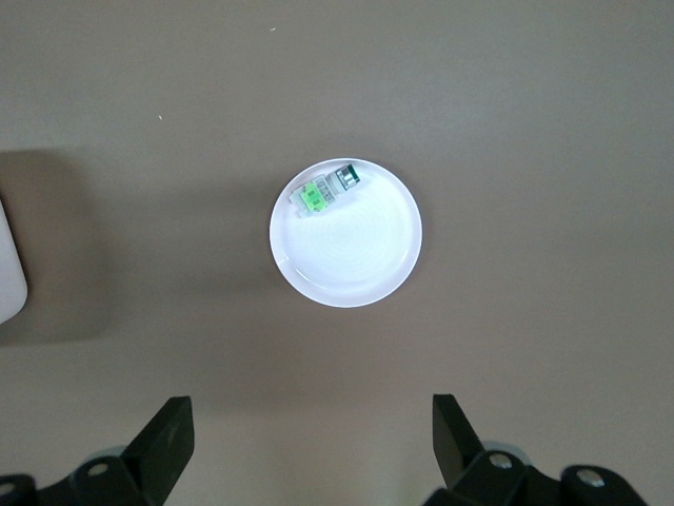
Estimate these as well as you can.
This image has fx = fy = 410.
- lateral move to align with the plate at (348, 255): Right: 25 millimeters.
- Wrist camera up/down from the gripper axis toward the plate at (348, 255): Up.
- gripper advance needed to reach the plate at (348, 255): 358 millimeters.
